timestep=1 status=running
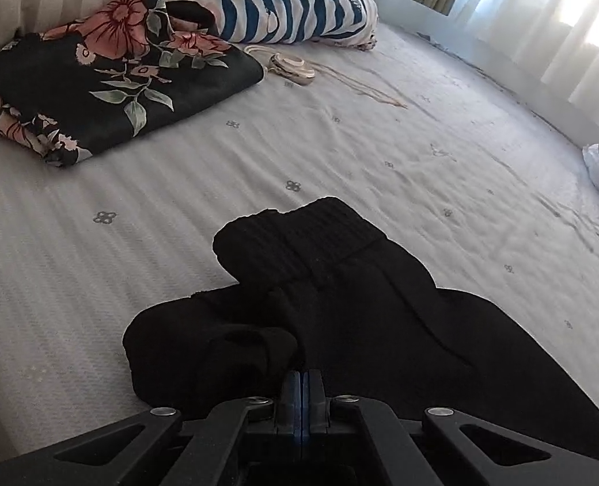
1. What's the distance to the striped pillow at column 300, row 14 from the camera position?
655mm.
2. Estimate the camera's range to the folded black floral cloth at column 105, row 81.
327mm.
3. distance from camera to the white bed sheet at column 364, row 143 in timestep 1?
470mm.
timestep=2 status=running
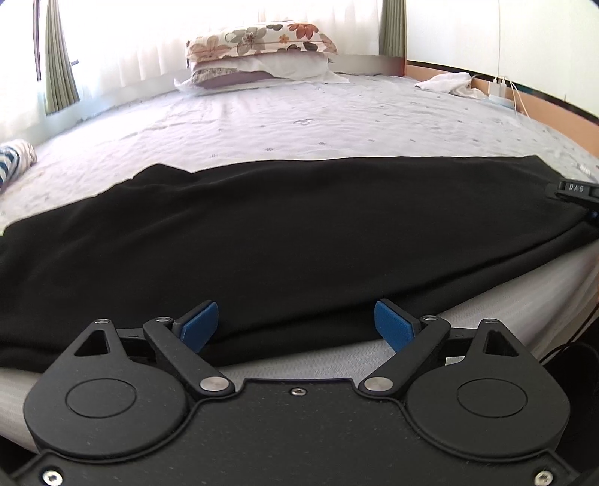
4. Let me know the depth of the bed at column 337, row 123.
545mm.
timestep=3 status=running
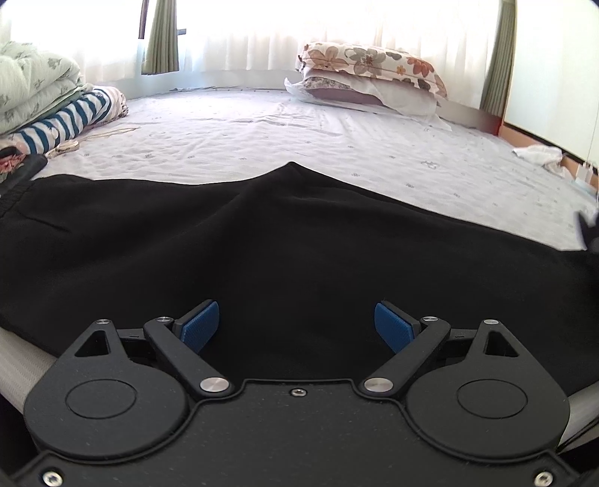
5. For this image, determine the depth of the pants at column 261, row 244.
218mm.
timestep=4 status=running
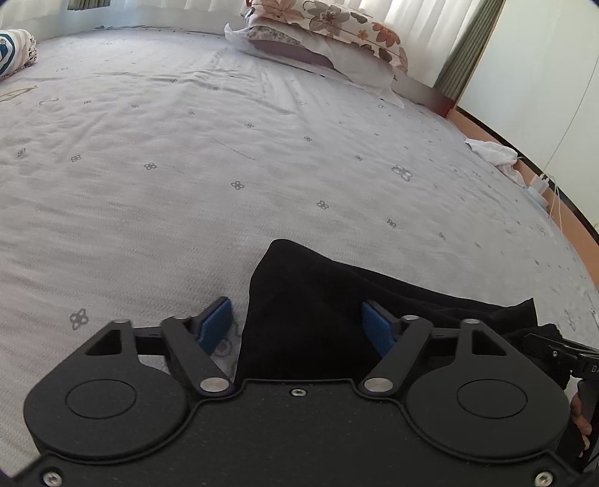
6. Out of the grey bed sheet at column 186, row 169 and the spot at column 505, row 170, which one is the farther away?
The spot at column 505, row 170.
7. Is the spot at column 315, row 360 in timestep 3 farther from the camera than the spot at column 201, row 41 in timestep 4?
Nope.
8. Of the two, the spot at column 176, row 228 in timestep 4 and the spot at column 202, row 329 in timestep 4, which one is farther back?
The spot at column 176, row 228 in timestep 4.
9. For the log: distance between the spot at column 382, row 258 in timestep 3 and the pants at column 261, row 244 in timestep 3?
101mm.
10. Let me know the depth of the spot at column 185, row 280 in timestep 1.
232mm.
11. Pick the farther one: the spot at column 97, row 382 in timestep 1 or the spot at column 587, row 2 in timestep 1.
The spot at column 587, row 2 in timestep 1.
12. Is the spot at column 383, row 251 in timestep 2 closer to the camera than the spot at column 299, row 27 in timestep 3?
Yep.
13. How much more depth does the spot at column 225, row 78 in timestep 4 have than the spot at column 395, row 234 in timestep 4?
240mm.
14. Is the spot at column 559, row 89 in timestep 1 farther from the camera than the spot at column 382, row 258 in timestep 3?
Yep.
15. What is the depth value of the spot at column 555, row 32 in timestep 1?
1321mm.
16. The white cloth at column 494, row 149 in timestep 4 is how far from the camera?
1030mm.
